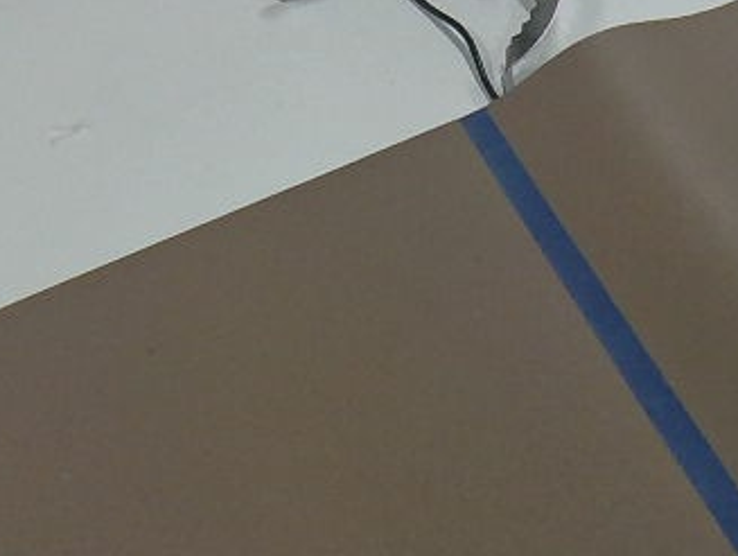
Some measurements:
Give an estimate of the distance between point (493, 453) and point (511, 374).
A. 1.0 inches
B. 2.2 inches
C. 0.5 inches
D. 4.6 inches
A. 1.0 inches
Give an estimate of the distance between point (707, 324) and point (662, 419).
A. 5.5 inches
B. 2.8 inches
C. 0.7 inches
D. 1.4 inches
D. 1.4 inches
Give an estimate of the distance between point (423, 184) and point (443, 7).
A. 65.5 inches
B. 18.0 inches
C. 34.3 inches
D. 9.4 inches
D. 9.4 inches
How far off is point (511, 374) from whoever took this picture?
A. 12.1 inches
B. 7.2 inches
A. 12.1 inches
Is point (662, 419) in excess of 6 inches from the lens?
A. No
B. Yes
B. Yes
Point (443, 7) or point (423, 184): which one is nearer the camera?
A. point (423, 184)
B. point (443, 7)
A. point (423, 184)
Point (468, 272) is less than 30 inches from camera, true?
A. Yes
B. No
A. Yes
